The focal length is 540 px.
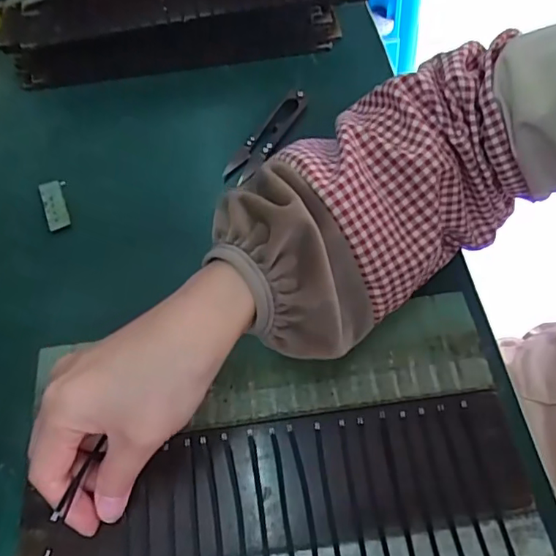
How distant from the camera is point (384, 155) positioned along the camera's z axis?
30.9cm

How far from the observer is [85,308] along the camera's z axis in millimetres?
360

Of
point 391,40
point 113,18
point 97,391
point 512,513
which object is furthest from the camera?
point 391,40

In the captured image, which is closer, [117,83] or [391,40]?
[117,83]

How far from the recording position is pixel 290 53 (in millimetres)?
476

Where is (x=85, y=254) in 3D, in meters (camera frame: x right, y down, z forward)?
(-0.135, -0.016, 0.381)

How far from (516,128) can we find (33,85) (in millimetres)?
384

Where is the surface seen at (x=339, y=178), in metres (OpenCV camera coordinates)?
(0.033, -0.053, 0.292)

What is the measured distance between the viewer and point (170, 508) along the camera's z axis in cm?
28.8

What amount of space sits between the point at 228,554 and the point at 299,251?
15.9cm

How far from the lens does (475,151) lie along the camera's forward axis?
12.53 inches

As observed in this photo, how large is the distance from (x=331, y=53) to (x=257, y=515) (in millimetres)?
381

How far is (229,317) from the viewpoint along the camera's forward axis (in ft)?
0.88

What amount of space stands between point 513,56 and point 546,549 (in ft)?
0.85

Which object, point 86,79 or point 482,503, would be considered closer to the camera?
point 482,503

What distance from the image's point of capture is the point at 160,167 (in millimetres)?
414

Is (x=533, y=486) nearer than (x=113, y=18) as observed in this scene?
Yes

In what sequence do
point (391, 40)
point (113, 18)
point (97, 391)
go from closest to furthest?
1. point (97, 391)
2. point (113, 18)
3. point (391, 40)

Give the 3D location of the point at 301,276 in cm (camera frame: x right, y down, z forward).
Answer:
(1.2, -0.1, 27.6)

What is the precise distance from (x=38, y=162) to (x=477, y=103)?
32.5 cm

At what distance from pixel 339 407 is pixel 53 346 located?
18.3 centimetres

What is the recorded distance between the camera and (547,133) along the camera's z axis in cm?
28.3

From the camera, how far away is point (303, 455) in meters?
0.30
